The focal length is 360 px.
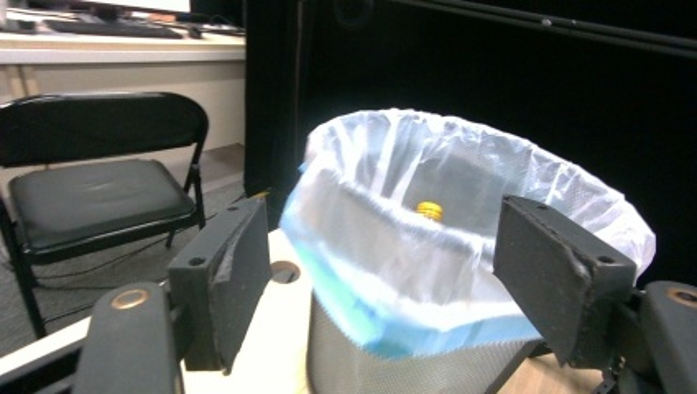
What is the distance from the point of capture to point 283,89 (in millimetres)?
1512

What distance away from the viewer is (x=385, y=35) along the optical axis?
130.7 cm

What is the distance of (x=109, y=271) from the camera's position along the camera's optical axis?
1.250 m

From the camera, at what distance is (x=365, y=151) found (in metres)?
0.342

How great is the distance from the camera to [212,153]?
83.39 inches

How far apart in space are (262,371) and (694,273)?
1.207m

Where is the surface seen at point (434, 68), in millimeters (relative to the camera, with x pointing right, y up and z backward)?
(305, 445, -1231)

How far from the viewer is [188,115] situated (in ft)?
2.802

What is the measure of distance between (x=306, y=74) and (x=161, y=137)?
2.675 feet

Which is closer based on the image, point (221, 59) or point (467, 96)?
point (467, 96)

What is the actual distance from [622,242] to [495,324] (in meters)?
0.093

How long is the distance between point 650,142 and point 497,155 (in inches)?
35.09

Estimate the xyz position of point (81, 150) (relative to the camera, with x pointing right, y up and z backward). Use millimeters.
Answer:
(-574, 100, -763)

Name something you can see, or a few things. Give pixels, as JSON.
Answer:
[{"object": "yellow cap", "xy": [428, 212]}]

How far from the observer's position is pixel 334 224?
0.222 m

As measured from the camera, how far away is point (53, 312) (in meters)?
1.077

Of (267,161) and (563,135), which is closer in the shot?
(563,135)
